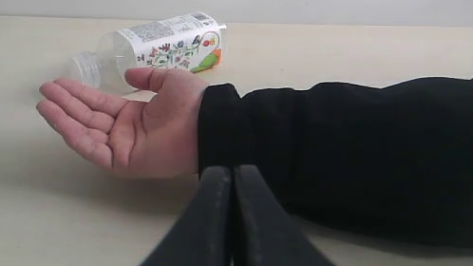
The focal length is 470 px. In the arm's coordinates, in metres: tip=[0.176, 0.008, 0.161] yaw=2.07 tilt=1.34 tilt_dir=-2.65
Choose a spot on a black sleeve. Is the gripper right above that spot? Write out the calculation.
Black sleeve: pixel (361, 146)
Spot straight below the gripper: below the image
Error right in the image ~ 0.089 m
Error up in the image ~ 0.137 m
Image right, in the arm's axes = (cos(yaw), sin(yaw)) = (cos(2.07), sin(2.07)) = (-0.479, 0.878)
Image up, in the arm's axes = (-sin(yaw), cos(yaw)) = (-0.878, -0.479)
Move = error right * image right + error up * image up = 0.089 * (-0.479, 0.878) + 0.137 * (-0.878, -0.479) = (-0.163, 0.013) m
Goal = tip + move = (0.176, 0.008) + (-0.163, 0.013) = (0.013, 0.021) m
Distance to move = sqrt((-0.163)**2 + 0.013**2) = 0.164 m
Lined up (within 0.02 m)? 0.164 >= 0.02, so no
